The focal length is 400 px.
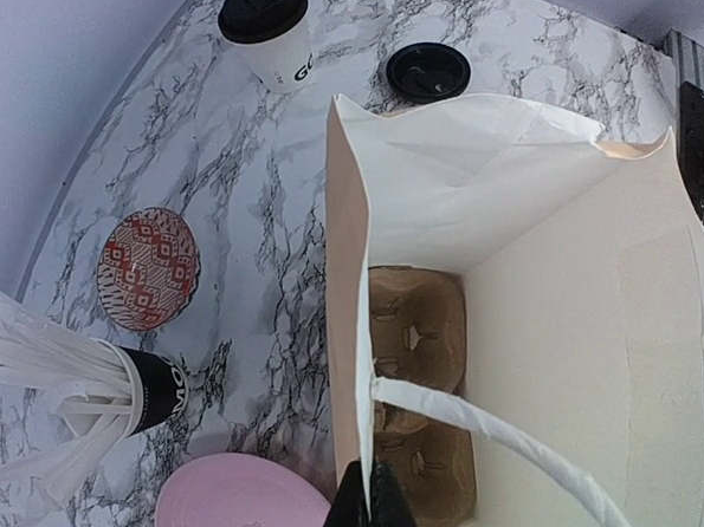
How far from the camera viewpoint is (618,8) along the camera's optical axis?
0.42 metres

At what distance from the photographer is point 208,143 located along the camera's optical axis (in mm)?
422

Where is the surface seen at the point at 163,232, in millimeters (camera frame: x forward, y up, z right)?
(376, 32, -192)

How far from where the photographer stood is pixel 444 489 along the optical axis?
0.938 ft

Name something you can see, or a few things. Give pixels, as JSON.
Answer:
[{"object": "open cream paper bag", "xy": [549, 274]}]

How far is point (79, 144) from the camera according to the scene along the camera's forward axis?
0.46m

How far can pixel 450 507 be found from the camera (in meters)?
0.28

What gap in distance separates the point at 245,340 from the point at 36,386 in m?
0.20

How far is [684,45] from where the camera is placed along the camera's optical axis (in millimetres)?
393

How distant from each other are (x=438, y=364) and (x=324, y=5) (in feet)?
1.52

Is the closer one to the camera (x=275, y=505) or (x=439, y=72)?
(x=275, y=505)

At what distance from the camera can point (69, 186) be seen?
1.454 ft

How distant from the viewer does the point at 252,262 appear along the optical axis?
38.2 centimetres

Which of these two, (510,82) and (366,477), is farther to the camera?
(510,82)

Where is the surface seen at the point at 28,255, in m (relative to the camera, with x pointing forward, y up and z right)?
(0.429, 0.013, -0.447)

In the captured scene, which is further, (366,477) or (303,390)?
(303,390)

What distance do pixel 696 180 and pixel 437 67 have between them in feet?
1.09

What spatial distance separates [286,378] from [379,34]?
40.2 cm
